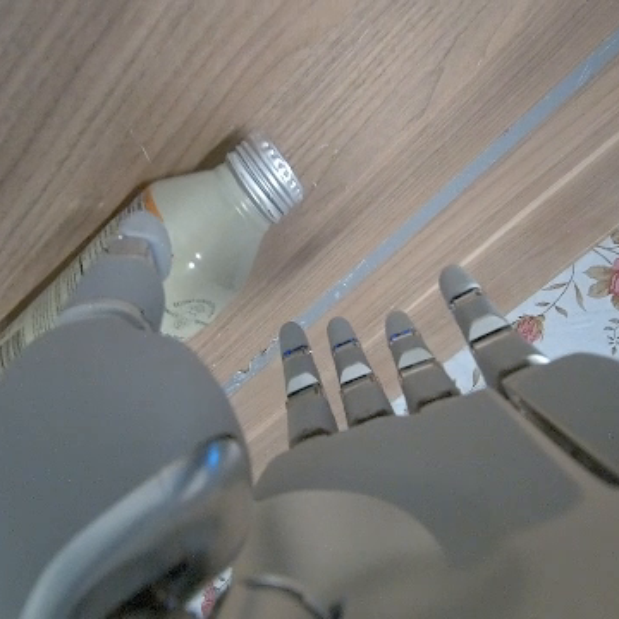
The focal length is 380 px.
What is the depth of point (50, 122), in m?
0.167
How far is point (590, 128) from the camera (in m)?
0.317
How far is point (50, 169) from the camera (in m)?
0.178
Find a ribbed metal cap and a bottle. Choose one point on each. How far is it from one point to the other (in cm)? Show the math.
Ribbed metal cap: pixel (265, 174), depth ≈ 17.2 cm
Bottle: pixel (219, 205), depth ≈ 17.1 cm
Offset in the image plane ≈ 2.4 cm
Depth offset = 17.2 - 17.1 = 0.1 cm
Distance = √(offset in the image plane² + depth offset²) = √(2.4² + 0.1²) = 2.4 cm
